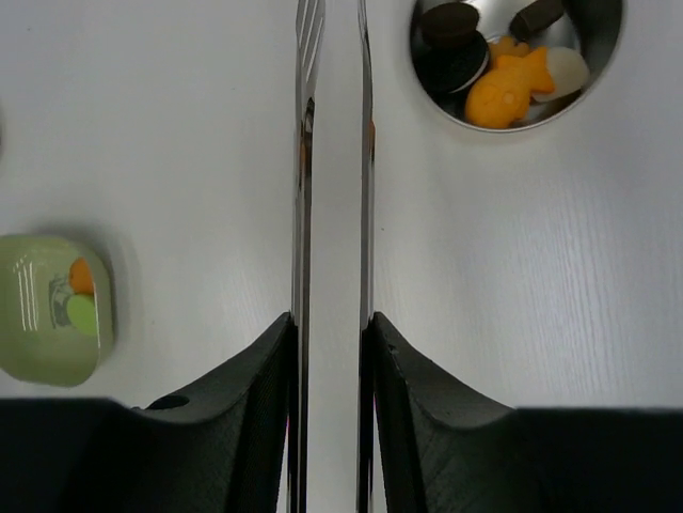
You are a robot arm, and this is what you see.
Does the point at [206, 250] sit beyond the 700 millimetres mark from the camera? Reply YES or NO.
NO
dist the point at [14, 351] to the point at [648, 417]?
roughly 527 millimetres
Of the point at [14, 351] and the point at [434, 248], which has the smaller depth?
the point at [434, 248]
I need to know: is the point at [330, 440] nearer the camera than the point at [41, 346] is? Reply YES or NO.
YES
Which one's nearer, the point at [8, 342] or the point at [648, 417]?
the point at [648, 417]
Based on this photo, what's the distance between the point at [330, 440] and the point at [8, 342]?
roughly 339 millimetres
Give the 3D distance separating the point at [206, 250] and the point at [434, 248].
roughly 196 millimetres
